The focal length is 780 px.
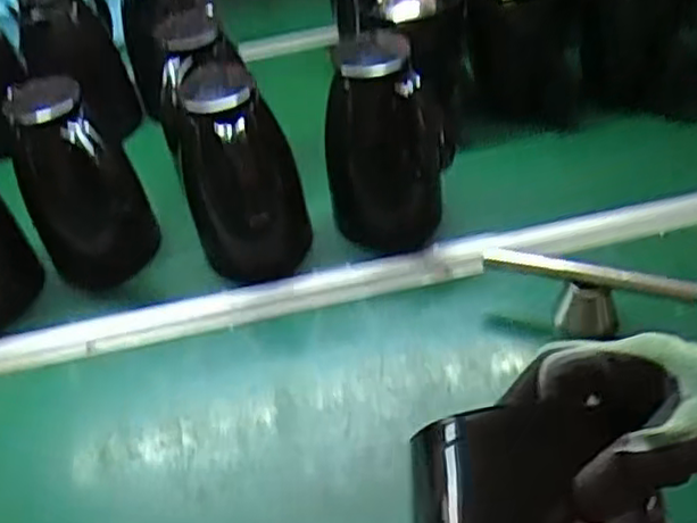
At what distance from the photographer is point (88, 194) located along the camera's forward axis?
0.865 metres

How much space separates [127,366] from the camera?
837 mm

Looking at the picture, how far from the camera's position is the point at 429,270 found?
838 millimetres

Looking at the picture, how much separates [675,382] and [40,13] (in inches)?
35.97

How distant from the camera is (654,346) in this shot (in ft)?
1.224

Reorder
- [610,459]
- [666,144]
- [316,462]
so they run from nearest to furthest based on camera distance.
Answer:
[610,459] < [316,462] < [666,144]

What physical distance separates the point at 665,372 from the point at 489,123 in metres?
0.781

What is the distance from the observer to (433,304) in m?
0.826

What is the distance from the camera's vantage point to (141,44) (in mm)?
1102

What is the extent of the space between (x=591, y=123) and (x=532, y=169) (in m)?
0.097

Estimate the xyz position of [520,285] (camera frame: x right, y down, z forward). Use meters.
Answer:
(0.169, 0.024, 0.768)

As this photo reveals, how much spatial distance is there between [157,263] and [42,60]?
1.177ft

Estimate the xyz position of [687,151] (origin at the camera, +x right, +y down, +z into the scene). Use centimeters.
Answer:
(44.6, -14.4, 102.6)

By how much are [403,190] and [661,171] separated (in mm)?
345

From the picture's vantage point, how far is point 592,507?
345mm

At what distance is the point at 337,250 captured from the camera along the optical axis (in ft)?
2.894

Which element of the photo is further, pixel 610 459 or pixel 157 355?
pixel 157 355

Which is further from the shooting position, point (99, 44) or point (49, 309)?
point (99, 44)

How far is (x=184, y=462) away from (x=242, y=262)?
0.800 ft

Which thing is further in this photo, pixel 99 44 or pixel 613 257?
pixel 99 44

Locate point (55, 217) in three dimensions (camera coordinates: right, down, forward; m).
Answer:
(-0.331, -0.049, 0.876)

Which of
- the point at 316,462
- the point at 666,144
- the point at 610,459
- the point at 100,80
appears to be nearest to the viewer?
the point at 610,459

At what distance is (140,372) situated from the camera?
840mm
